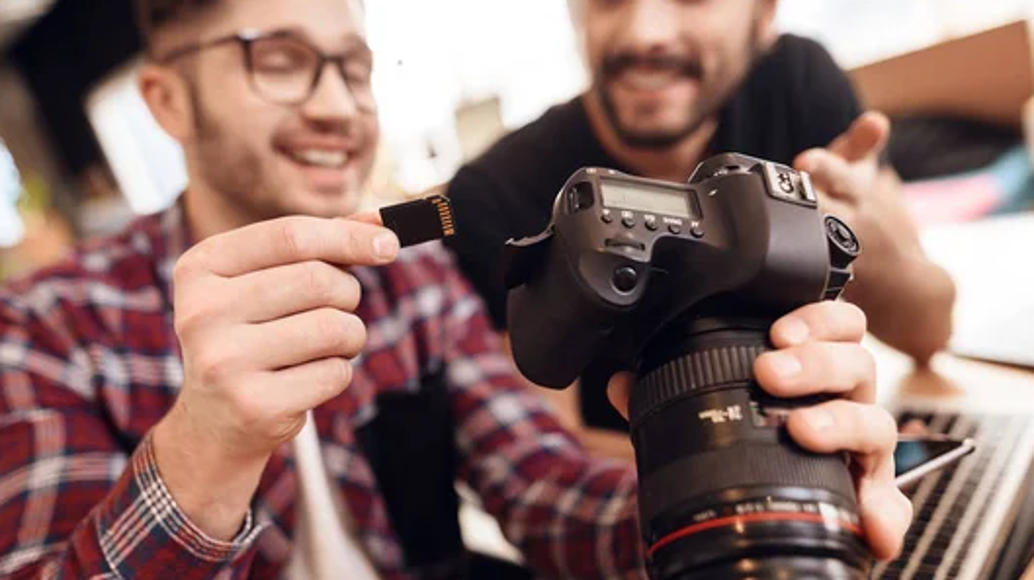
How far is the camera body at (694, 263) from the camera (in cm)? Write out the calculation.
Edges: (510, 347), (852, 231)
Real span: about 16.3 cm
Span in pixels = sqrt((852 - 510)^2 + (347 - 231)^2) = 361 px
Focal length: about 720 px
Distance from the camera = focal length * real span / span in pixels = 720 * 16.3 / 361 = 32.5 cm
